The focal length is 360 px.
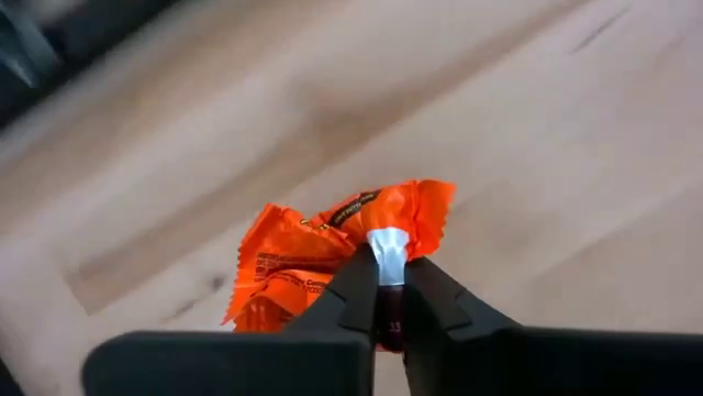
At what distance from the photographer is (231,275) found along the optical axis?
0.519 feet

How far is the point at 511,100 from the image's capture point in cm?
14.3

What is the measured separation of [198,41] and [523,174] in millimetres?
148

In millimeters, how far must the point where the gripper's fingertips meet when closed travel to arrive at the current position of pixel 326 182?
55

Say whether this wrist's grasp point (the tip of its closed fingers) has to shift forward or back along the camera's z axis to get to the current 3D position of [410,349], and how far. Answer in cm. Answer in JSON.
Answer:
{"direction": "back", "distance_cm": 2.9}

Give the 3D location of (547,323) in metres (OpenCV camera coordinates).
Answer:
(0.081, 0.052, 0.148)

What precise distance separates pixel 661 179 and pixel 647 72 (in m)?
0.043

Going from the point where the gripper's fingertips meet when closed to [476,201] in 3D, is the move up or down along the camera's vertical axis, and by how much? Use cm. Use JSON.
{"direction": "up", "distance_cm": 1.9}

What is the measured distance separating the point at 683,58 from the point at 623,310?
0.335 feet

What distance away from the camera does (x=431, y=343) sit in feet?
0.219

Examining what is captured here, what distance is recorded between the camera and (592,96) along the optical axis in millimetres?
141

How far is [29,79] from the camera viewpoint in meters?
0.147

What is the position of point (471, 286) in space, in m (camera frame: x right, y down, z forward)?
(0.050, 0.036, 0.150)

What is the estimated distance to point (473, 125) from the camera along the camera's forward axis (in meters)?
0.145

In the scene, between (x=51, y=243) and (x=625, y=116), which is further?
(x=51, y=243)

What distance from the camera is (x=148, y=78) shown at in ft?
0.507

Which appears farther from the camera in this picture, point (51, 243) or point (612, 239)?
point (51, 243)

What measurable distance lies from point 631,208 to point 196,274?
0.611ft

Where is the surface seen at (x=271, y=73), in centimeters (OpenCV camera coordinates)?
(-3.5, -5.4, 15.0)

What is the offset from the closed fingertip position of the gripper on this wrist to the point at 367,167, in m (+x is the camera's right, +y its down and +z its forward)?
(-0.004, -0.033, 0.040)

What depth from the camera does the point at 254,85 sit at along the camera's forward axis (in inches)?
5.96

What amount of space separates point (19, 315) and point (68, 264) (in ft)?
0.119

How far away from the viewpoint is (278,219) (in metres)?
0.105

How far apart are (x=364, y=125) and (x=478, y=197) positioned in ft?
0.183
